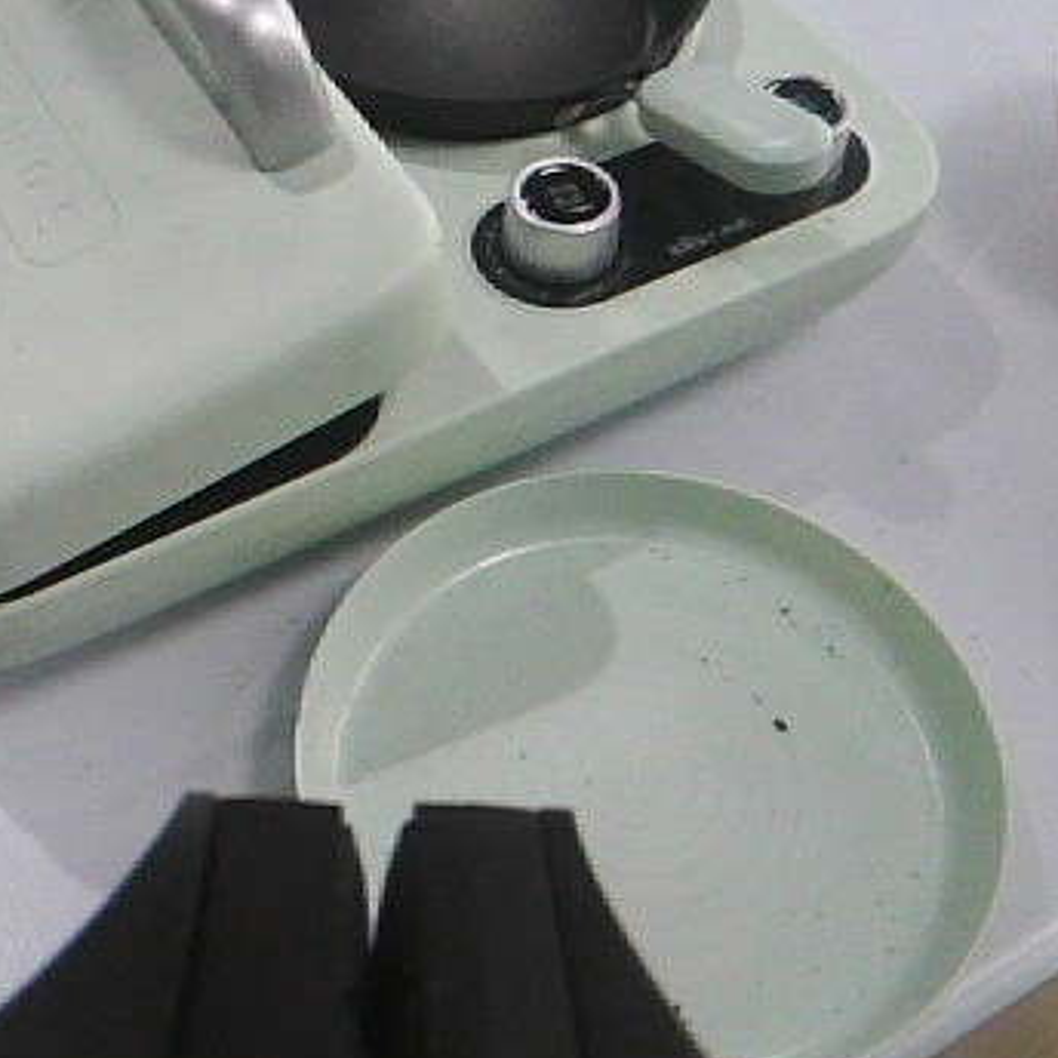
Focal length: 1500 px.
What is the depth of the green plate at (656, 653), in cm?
39.0
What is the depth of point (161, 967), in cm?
9.0
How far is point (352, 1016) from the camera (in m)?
0.089
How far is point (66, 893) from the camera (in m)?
0.395
